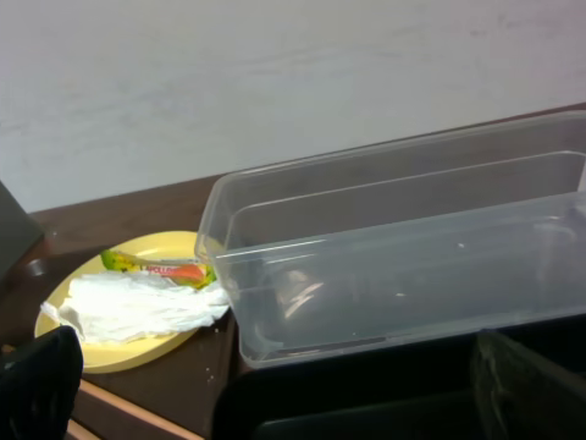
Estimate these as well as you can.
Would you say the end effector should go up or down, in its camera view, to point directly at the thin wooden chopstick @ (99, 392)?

down

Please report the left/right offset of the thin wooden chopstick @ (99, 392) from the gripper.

13.3 centimetres to the left

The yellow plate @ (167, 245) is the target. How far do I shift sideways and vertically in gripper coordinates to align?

12.0 centimetres to the left and 14.5 centimetres down

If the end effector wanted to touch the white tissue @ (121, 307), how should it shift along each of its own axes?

14.0 centimetres to the left, 15.6 centimetres down and 22.6 centimetres forward

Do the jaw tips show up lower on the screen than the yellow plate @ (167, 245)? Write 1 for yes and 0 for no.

1

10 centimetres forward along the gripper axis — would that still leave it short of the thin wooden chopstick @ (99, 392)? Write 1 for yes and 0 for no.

1

